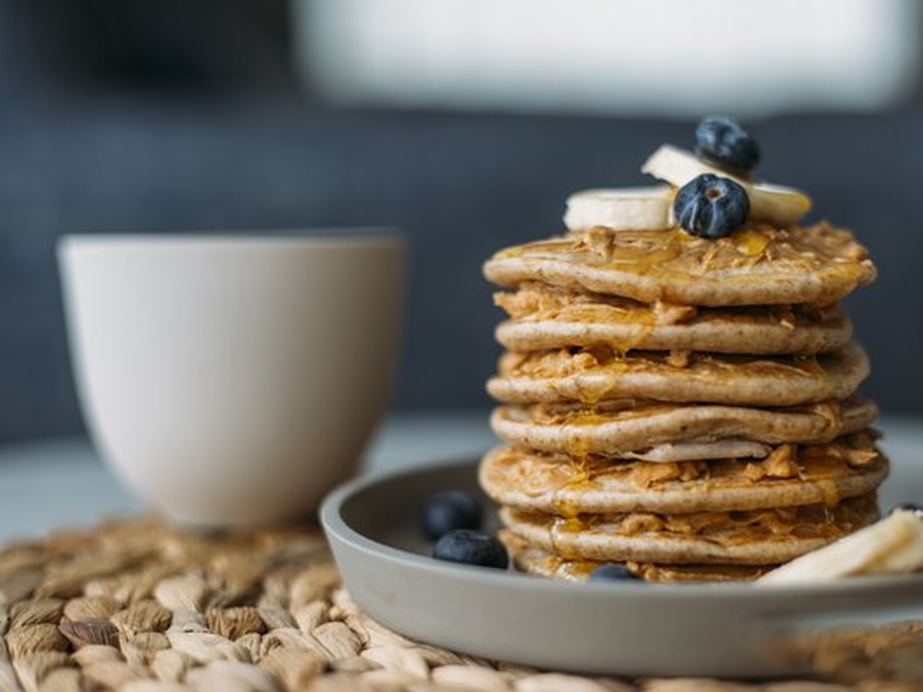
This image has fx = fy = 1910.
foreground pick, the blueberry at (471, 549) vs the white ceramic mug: The blueberry.
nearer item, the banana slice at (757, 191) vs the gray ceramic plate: The gray ceramic plate.
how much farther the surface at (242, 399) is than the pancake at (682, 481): 0.117 meters.
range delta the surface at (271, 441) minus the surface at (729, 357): 0.116 meters.
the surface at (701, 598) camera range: 0.358 meters.
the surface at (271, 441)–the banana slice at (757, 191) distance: 0.171 meters.
